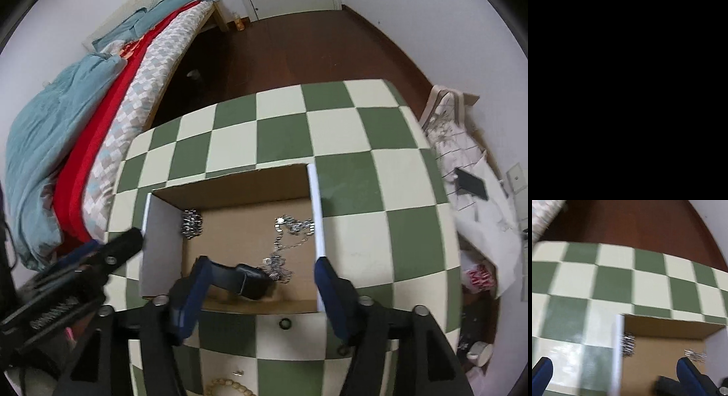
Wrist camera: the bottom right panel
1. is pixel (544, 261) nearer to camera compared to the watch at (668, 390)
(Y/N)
N
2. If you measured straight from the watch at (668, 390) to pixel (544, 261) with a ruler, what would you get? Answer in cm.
~31.4 cm
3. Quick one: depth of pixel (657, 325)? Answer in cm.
~20.2 cm
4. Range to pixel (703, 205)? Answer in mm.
~1325 mm
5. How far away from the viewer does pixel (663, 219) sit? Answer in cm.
~128.0 cm
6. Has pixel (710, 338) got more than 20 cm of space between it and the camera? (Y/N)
Y
